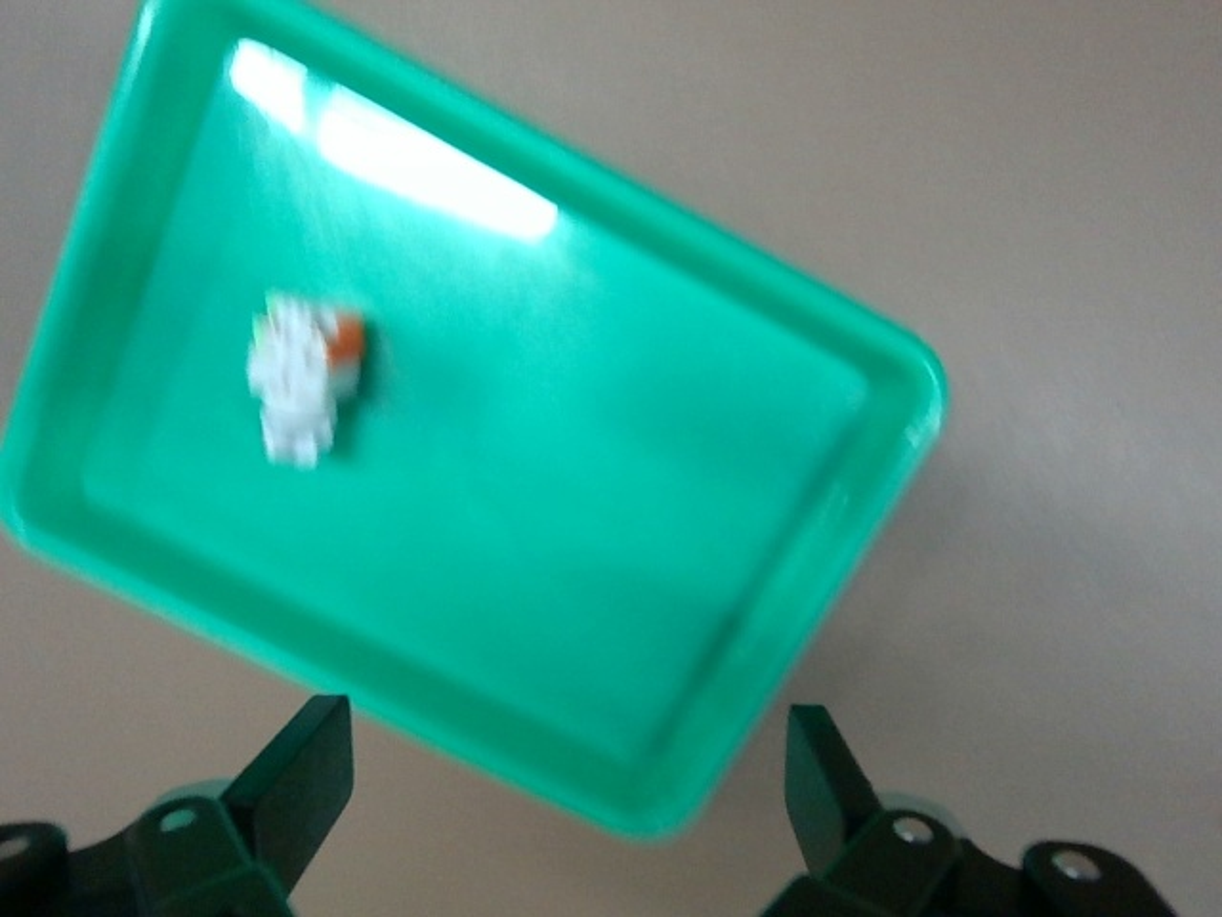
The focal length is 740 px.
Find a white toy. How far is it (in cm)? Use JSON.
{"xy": [302, 384], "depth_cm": 28.2}
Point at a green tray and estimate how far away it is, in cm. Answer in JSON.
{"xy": [632, 516], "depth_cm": 32.8}
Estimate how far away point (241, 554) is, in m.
0.339
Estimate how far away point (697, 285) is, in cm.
30.4
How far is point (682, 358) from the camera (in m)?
0.311
